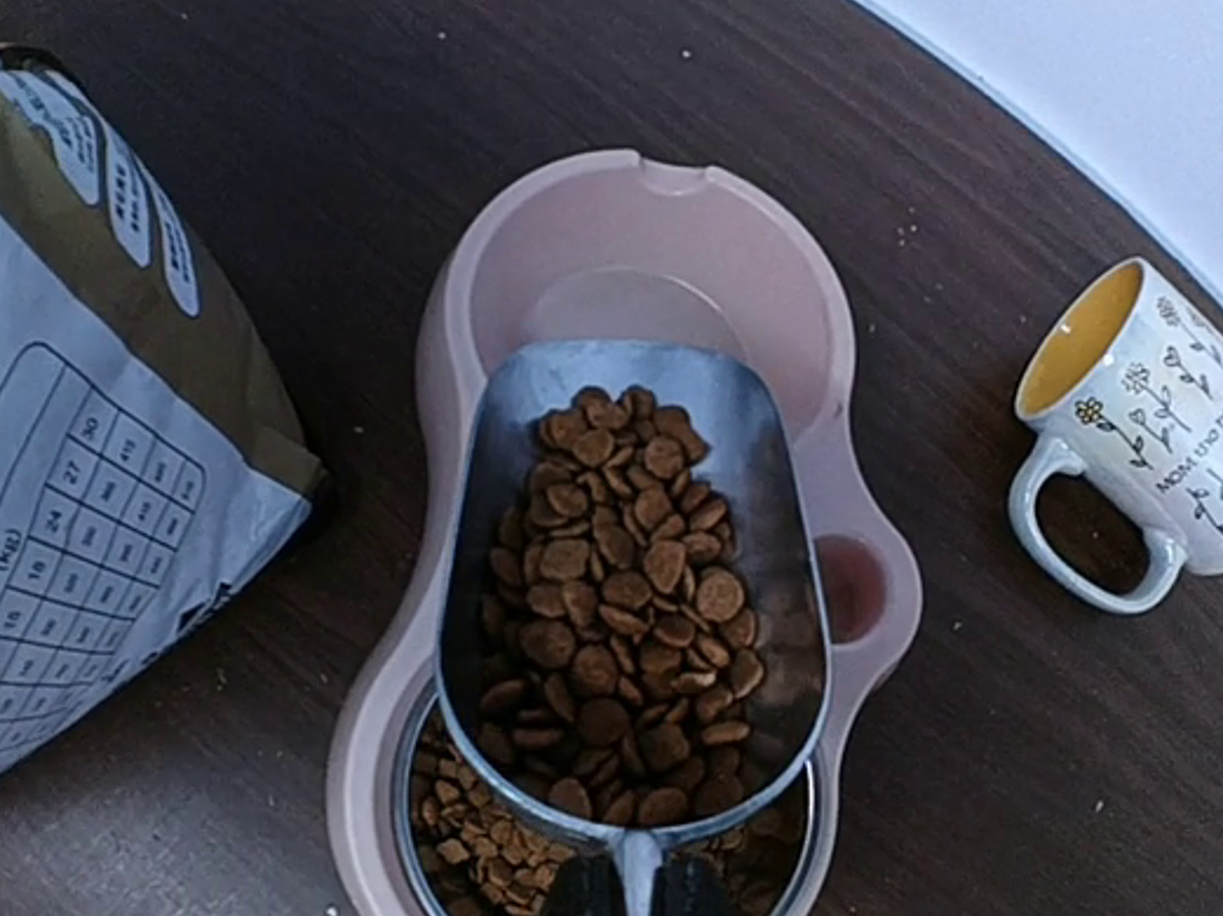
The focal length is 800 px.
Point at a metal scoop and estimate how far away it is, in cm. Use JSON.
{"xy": [726, 402], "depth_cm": 15.9}
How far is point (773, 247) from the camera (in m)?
0.280
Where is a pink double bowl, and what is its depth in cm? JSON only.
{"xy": [611, 243], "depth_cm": 29.9}
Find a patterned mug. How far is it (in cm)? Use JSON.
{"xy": [1139, 398], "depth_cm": 25.5}
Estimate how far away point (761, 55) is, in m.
0.380
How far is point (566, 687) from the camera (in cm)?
12.3
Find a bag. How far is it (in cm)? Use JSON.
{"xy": [90, 466], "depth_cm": 12.6}
